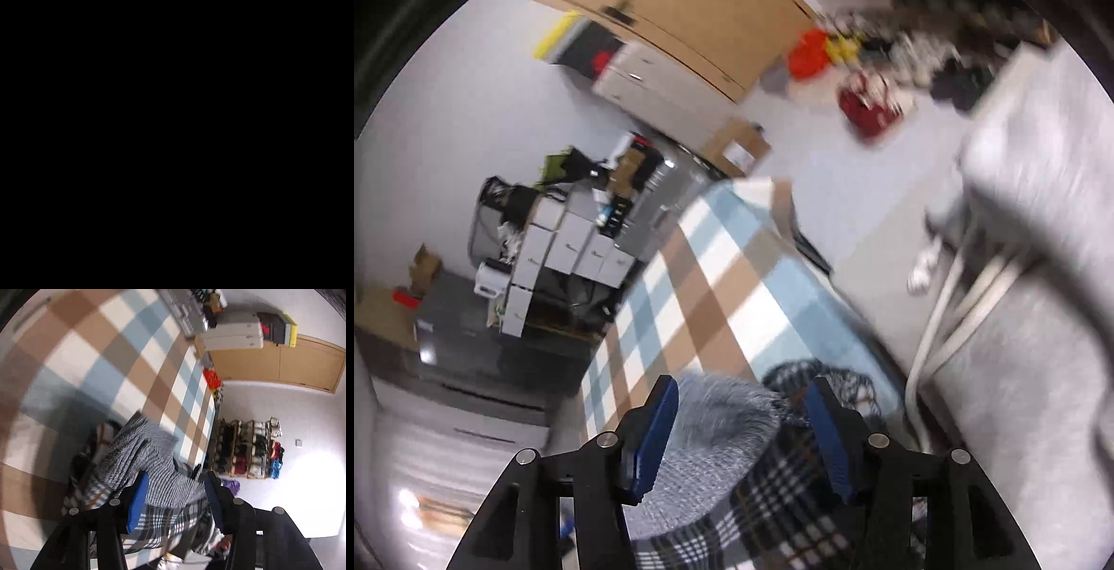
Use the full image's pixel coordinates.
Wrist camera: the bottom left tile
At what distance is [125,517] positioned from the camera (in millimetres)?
62

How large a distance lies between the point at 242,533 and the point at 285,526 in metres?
0.027

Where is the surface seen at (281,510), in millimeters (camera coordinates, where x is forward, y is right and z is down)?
(54, 61, 44)

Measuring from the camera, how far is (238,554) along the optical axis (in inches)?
1.38

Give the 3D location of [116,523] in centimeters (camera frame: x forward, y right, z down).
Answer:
(5.6, -2.8, 4.5)

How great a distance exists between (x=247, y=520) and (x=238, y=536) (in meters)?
0.011

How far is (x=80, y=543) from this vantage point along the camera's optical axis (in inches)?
1.60

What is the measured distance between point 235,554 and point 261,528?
24 millimetres

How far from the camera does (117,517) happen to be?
0.062m

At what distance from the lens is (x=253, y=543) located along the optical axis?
0.038 meters

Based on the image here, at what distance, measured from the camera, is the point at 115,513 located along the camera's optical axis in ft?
0.208

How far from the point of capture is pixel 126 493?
0.264 feet

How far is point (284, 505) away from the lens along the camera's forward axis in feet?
3.555
